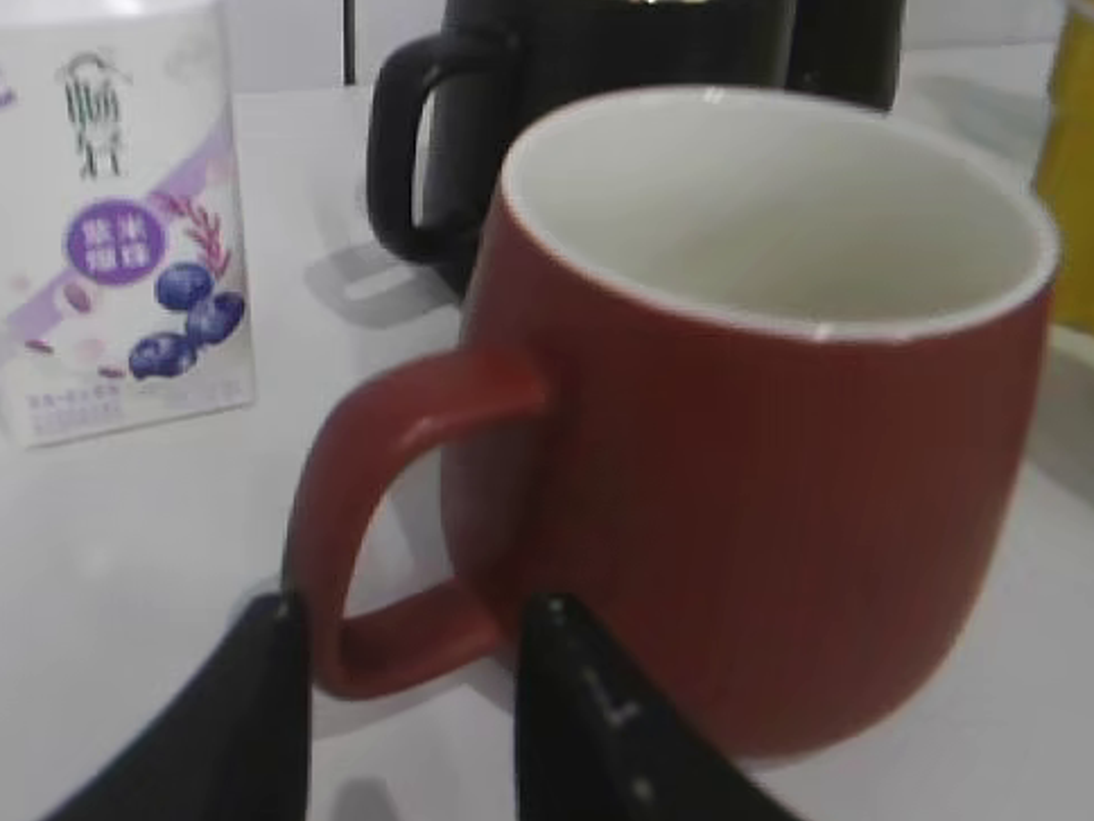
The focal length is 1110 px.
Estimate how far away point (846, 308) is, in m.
0.192
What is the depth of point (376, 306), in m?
0.290
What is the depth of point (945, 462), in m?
0.142
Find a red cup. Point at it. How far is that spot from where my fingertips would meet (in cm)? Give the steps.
Where the fingertips would meet: at (412, 701), depth ≈ 12.0 cm
Red cup: at (751, 390), depth ≈ 13.9 cm
Forward = object depth − fingertip depth = 13.9 − 12.0 = 1.9 cm
Right of the fingertips ≈ 4.3 cm
Down from the fingertips ≈ -3.3 cm
Straight-line distance = √(forward² + right² + down²) = √(1.9² + 4.3² + (-3.3)²) = 5.7 cm
